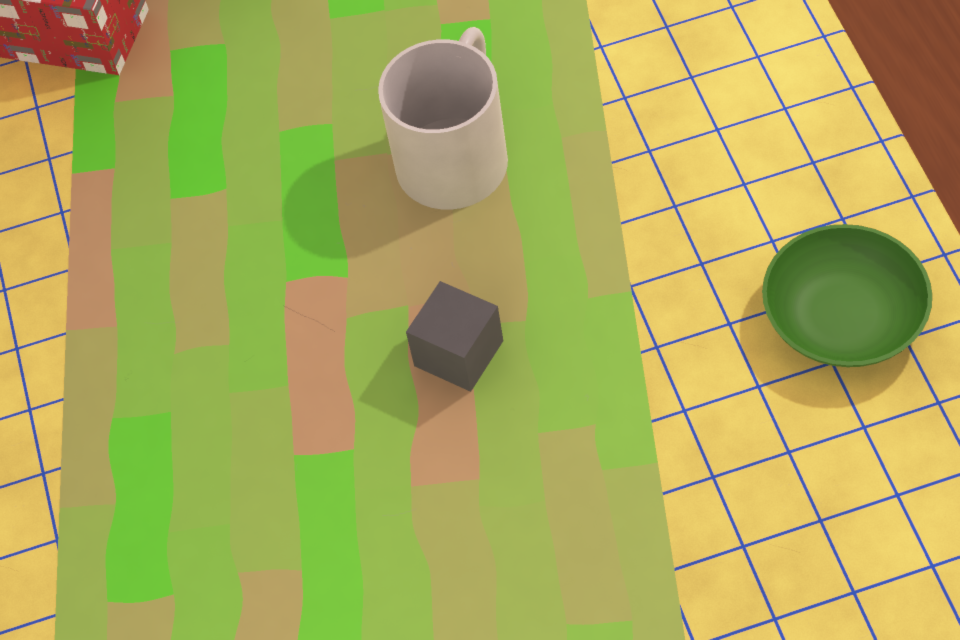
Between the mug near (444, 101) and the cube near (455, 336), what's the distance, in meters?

0.21 meters

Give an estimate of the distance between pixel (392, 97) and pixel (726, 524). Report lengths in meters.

0.38 meters

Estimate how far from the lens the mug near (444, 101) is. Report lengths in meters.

1.37 meters

